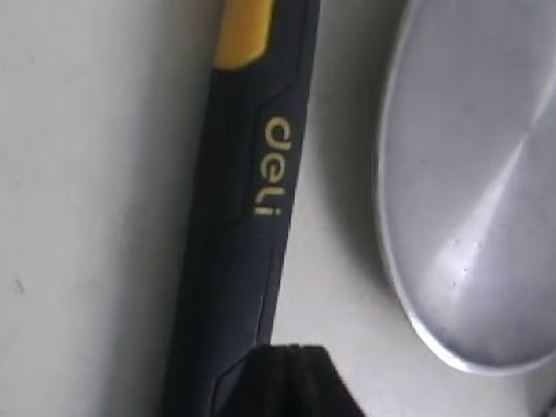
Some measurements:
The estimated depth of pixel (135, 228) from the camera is 0.180 m.
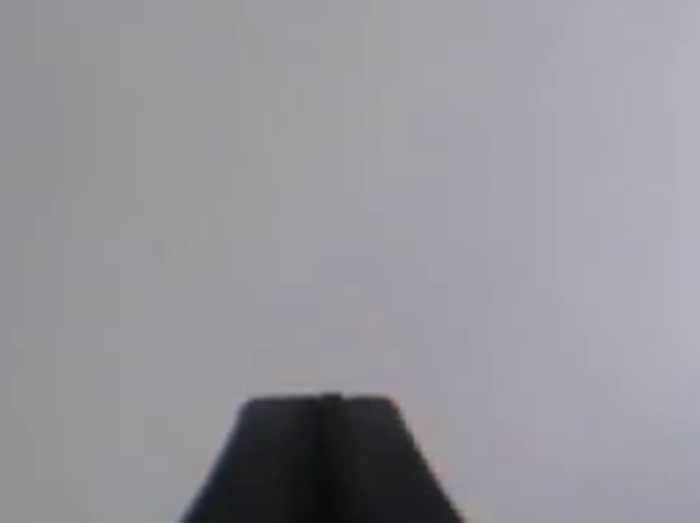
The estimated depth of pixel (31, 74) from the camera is 0.554 m.
